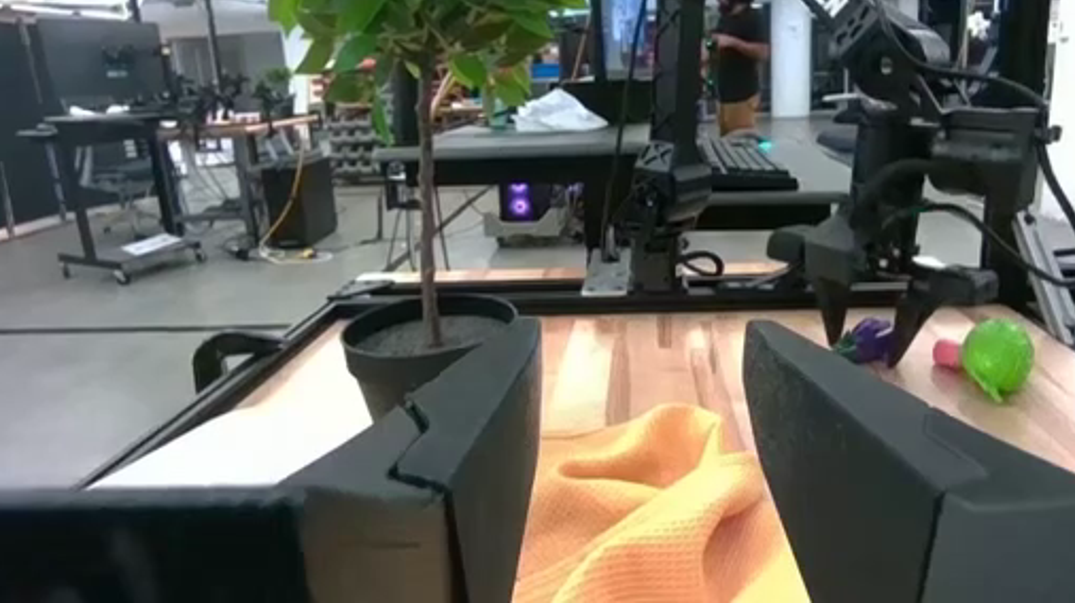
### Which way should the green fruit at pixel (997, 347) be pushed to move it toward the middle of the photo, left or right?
Left

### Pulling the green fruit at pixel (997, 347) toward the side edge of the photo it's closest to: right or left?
Right

